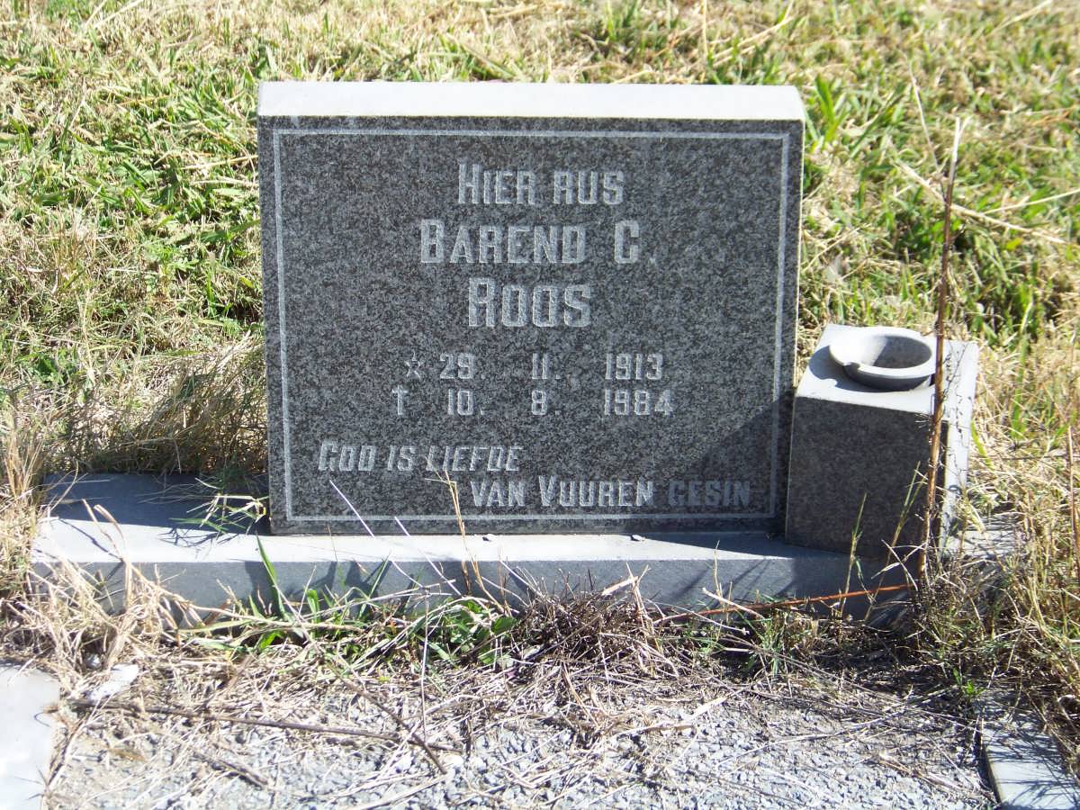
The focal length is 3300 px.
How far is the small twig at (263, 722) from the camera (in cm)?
302.4
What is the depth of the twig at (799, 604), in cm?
315.0
